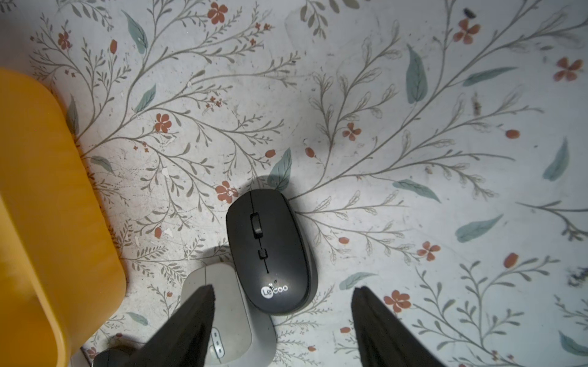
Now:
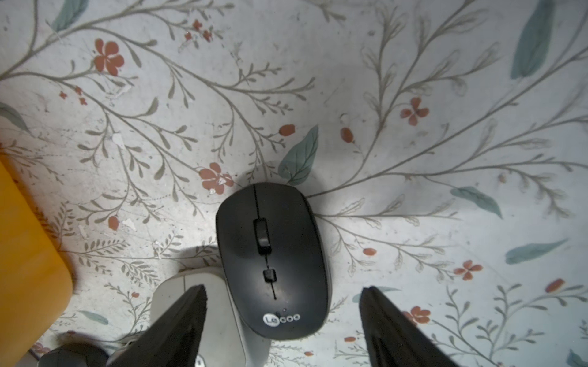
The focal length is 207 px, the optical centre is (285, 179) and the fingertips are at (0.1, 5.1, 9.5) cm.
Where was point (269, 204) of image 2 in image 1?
[260, 203]
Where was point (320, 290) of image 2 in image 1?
[300, 263]
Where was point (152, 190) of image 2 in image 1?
[185, 205]
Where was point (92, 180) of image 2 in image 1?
[147, 202]
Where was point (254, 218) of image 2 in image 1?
[250, 213]
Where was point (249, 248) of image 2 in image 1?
[248, 235]
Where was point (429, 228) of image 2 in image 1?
[385, 216]
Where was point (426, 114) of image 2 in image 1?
[360, 132]
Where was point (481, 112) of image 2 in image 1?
[397, 126]
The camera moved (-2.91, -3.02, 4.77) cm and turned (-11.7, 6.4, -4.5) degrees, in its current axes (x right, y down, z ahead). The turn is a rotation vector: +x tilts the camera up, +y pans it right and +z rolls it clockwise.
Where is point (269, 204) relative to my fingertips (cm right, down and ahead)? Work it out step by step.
Match in image 1: (260, 203)
Lens distortion: small
With the camera's turn undone = (260, 203) rotated by (11.7, -6.4, 4.5) degrees = (236, 158)
Parallax in y = 158 - 204 = -46 px
Pixels from centre = 158 - 179 = -21 px
Depth = (focal length * move down - pixels from centre * move ahead) / parallax = (207 * (-3.02) - (-21) * 4.77) / (-46) = (-625.14 - (-100.17)) / (-46) = -524.97 / (-46) = 11.4 cm
Right of the camera = (x - centre x) * depth / focal length = (269 - 285) * 11.4 / 207 = -0.9 cm
Down from the camera = (y - centre y) * depth / focal length = (204 - 179) * 11.4 / 207 = 1.4 cm
From the fingertips = (right, down, depth) - fingertips = (-0.9, 1.4, 11.4) - (0.1, 5.1, 9.5) = (-1.0, -3.7, 1.9) cm
If I closed now, would that point be between the fingertips? no
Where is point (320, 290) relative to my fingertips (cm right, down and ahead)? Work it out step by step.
Match in image 1: (300, 263)
Lens distortion: small
With the camera's turn undone = (300, 263) rotated by (11.7, -6.4, 4.5) degrees = (272, 217)
Parallax in y = 217 - 290 = -73 px
Pixels from centre = 217 - 179 = 38 px
Depth = (focal length * move down - pixels from centre * move ahead) / parallax = (207 * (-3.02) - 38 * 4.77) / (-73) = (-625.14 - 181.26) / (-73) = -806.4 / (-73) = 11.0 cm
Right of the camera: about 1.9 cm
Down from the camera: about 5.5 cm
From the fingertips = (right, down, depth) - fingertips = (1.9, 5.5, 11.0) - (0.1, 5.1, 9.5) = (1.8, 0.4, 1.5) cm
If I closed now, would that point be between the fingertips? maybe
